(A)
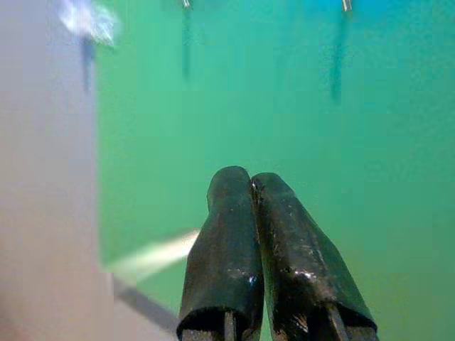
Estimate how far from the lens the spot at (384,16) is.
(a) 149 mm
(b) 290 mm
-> (a) 149 mm
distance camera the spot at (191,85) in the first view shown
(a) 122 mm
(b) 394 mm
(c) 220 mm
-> (c) 220 mm
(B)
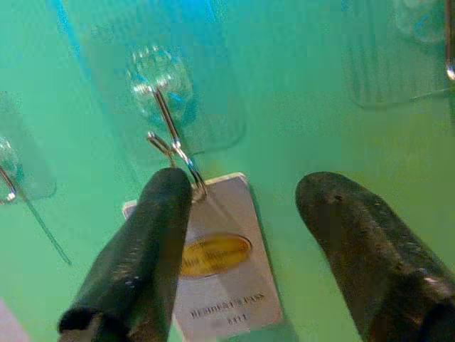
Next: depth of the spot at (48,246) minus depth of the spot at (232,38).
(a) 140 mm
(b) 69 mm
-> (b) 69 mm
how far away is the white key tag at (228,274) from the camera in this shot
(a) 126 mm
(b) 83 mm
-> (a) 126 mm
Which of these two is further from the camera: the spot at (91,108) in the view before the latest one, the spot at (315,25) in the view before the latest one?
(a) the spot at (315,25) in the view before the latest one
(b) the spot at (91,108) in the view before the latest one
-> (b) the spot at (91,108) in the view before the latest one
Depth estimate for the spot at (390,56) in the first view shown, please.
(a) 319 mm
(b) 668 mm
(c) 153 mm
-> (c) 153 mm
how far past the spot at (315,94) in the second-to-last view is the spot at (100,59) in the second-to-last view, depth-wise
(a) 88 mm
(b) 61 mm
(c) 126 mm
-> (a) 88 mm
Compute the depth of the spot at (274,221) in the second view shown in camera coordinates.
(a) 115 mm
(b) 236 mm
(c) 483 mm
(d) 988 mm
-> (a) 115 mm
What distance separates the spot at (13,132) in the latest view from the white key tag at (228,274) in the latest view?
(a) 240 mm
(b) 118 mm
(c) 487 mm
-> (b) 118 mm
